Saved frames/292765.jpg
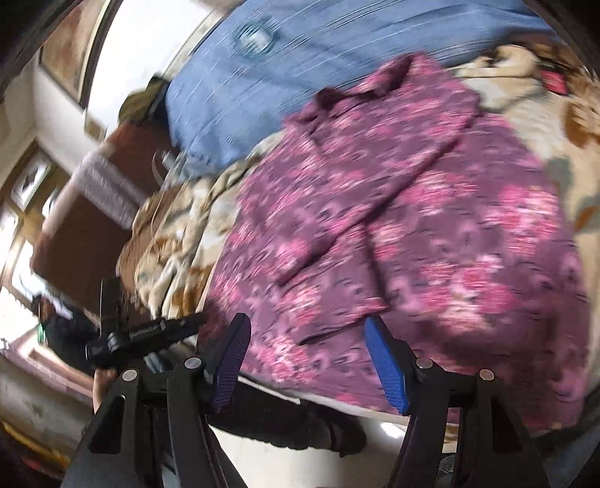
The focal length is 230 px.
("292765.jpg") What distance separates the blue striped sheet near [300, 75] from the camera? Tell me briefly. 15.8 inches or so.
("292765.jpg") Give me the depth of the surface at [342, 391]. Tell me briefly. Its depth is about 6.7 inches.
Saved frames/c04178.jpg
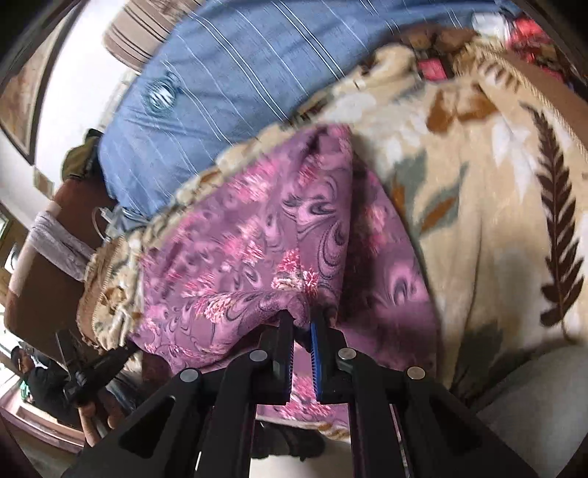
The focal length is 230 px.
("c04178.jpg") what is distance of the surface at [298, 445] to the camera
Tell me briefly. Depth: 16.2 inches.
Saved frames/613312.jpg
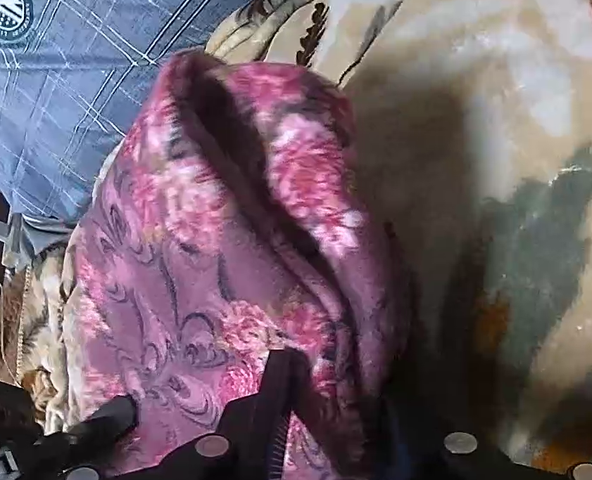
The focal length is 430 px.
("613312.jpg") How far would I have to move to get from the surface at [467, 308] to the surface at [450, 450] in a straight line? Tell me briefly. Just about 1.9 inches.
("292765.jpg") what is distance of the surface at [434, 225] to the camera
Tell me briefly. 6.8 inches from the camera.
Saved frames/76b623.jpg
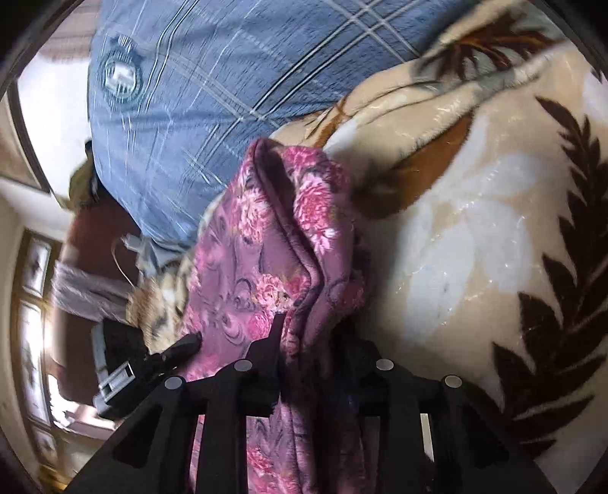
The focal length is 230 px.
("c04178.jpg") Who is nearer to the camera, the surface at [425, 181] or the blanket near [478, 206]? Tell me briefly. Should be the blanket near [478, 206].
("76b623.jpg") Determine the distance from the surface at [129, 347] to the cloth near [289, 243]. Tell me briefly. Best guess: 11.2 inches.
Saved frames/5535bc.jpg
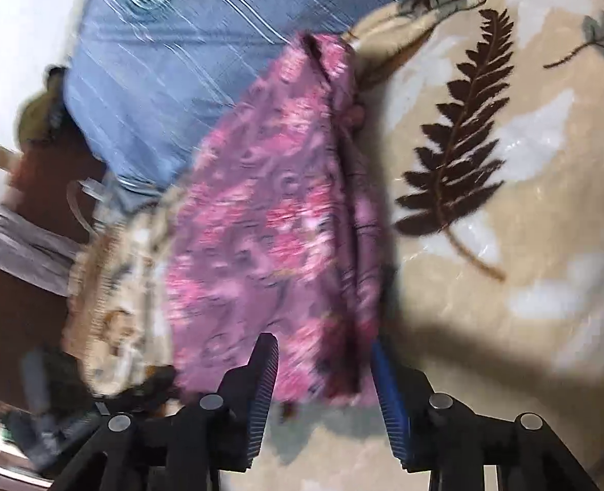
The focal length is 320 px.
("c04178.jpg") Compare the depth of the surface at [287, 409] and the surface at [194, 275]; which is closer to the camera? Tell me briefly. The surface at [287, 409] is closest.
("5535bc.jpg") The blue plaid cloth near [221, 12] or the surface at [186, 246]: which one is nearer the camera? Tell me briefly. The surface at [186, 246], I think.
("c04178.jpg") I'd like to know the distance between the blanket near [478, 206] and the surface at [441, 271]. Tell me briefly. My estimate is 2.2 inches.
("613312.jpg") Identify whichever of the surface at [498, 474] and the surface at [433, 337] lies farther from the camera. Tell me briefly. The surface at [433, 337] is the more distant one.
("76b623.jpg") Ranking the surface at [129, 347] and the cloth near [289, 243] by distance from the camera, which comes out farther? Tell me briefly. The surface at [129, 347].
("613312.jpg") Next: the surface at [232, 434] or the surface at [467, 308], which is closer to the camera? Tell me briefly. The surface at [232, 434], I think.
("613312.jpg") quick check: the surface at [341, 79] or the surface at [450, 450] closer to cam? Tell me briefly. The closer one is the surface at [450, 450].
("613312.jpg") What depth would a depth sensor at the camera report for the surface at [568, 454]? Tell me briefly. Approximately 3.1 inches.
